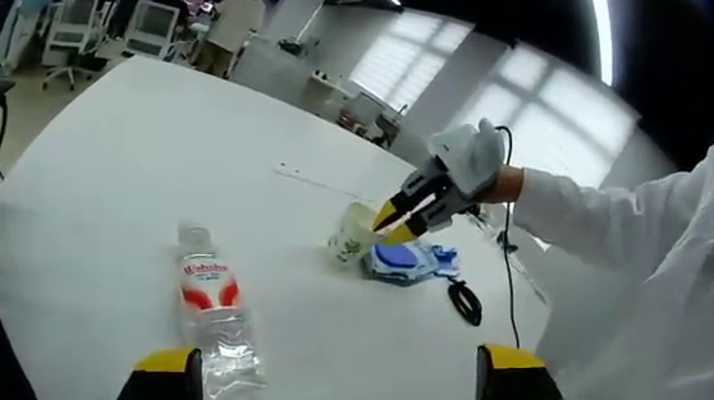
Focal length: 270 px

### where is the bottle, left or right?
left

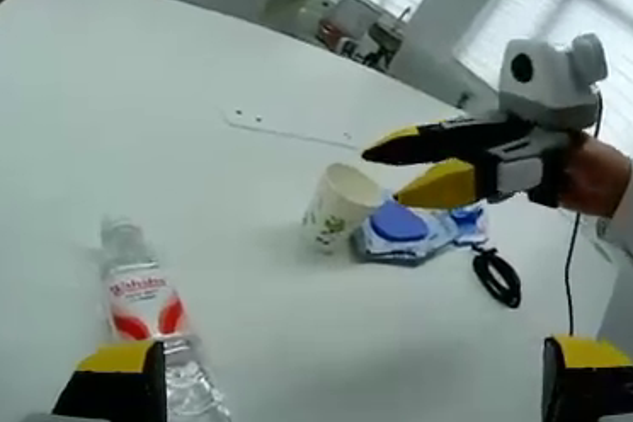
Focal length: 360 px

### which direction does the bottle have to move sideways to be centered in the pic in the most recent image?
right

